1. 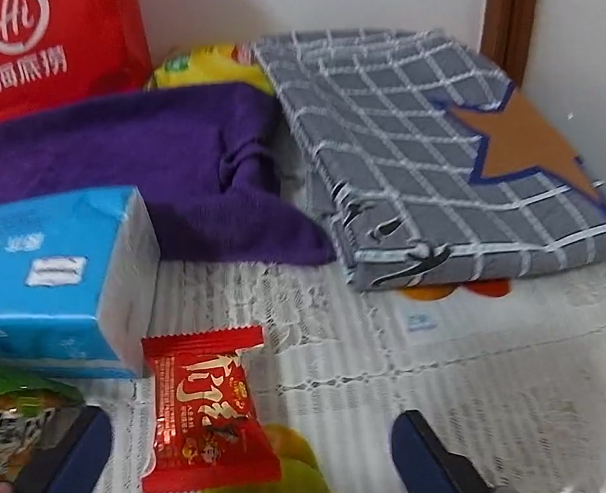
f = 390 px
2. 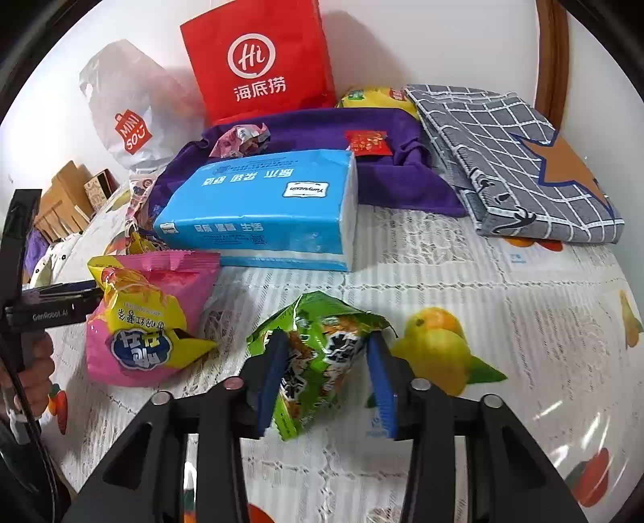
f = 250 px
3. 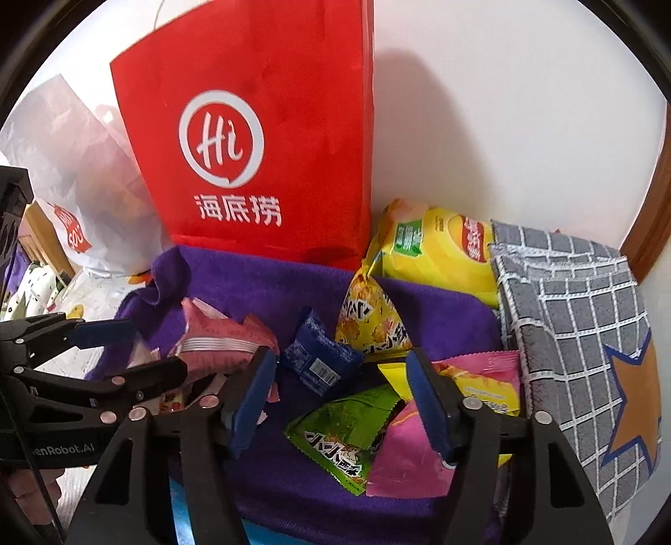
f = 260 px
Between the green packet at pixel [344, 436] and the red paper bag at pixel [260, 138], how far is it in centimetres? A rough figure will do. 20
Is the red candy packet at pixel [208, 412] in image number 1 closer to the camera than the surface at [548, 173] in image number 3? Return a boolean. true
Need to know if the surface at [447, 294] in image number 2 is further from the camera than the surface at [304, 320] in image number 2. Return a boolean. true
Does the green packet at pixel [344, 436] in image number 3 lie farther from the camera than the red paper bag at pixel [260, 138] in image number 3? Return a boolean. false
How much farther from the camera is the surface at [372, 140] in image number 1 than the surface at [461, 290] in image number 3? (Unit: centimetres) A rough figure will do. 6
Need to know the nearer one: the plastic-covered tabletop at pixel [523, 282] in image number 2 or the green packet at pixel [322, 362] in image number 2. green packet
